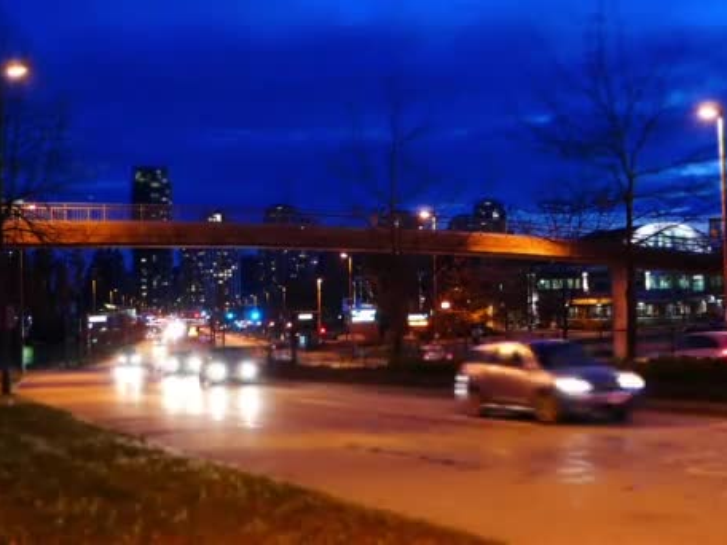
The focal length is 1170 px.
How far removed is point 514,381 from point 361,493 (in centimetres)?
1031

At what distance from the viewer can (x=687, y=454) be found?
16.8 metres

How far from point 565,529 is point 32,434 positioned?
499 inches

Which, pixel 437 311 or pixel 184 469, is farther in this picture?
pixel 437 311

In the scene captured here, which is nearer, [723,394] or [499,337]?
[723,394]

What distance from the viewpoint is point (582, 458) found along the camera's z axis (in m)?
16.8

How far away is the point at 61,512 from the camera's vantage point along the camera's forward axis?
11498 millimetres

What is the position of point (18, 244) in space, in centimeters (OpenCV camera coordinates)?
(-1255, -102, 4286)

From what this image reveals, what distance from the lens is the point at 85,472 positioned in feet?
48.7

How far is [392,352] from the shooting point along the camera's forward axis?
160 feet

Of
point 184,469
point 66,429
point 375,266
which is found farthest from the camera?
point 375,266

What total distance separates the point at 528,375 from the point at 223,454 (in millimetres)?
7309

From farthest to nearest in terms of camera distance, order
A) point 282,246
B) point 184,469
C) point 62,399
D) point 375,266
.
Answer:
point 375,266, point 282,246, point 62,399, point 184,469

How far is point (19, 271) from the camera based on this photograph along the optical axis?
55114 millimetres

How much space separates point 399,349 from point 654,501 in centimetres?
3464

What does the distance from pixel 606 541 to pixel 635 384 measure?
1269 centimetres

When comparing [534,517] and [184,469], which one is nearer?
[534,517]

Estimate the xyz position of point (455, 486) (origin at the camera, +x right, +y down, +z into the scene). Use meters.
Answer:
(1.13, 2.64, 14.31)

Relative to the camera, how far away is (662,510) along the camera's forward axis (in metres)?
11.9

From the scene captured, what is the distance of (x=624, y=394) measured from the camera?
22.4m

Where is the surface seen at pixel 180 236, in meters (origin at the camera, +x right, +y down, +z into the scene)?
(-8.51, -1.67, 54.67)

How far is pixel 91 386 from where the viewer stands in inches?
1874

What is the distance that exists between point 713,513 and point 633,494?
4.89 feet
